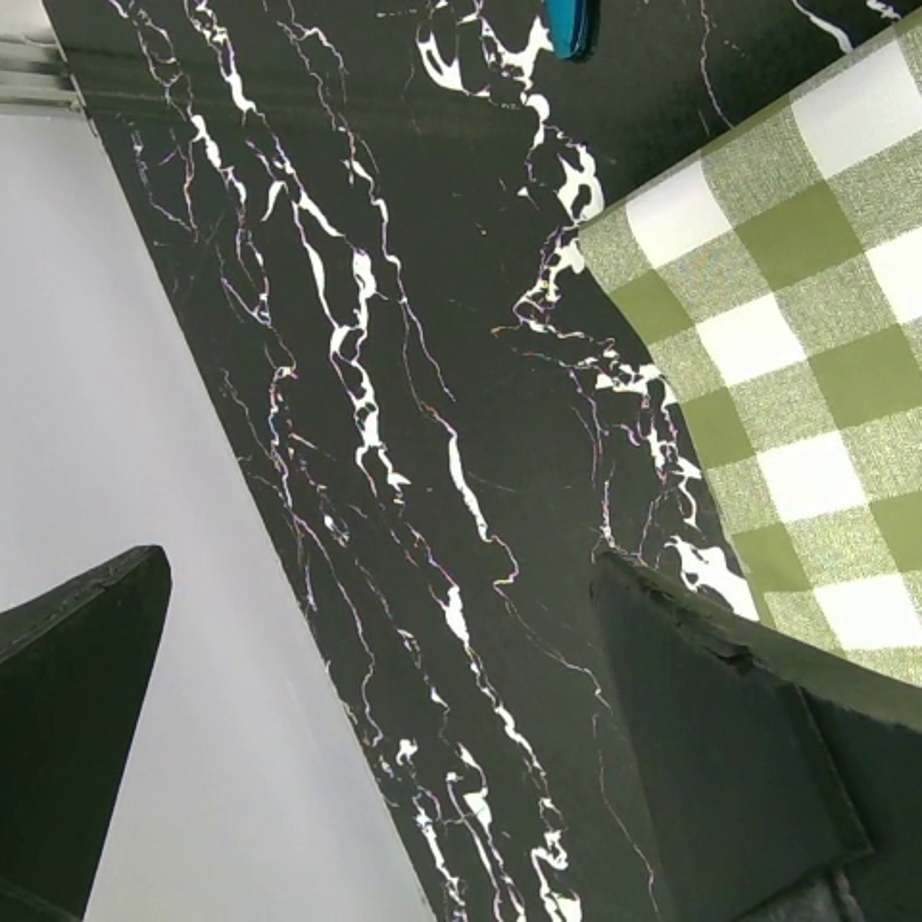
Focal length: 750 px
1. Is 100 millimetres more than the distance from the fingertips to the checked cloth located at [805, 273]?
No.
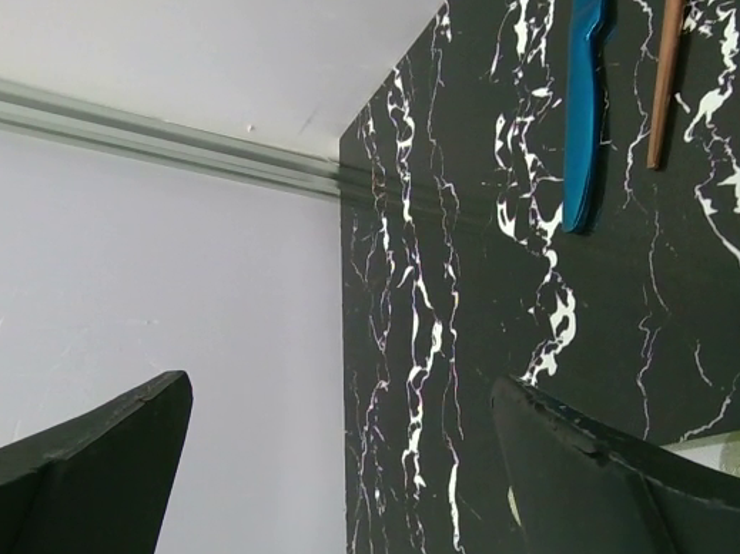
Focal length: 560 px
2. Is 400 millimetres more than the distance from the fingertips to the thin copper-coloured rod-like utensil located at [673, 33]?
Yes.
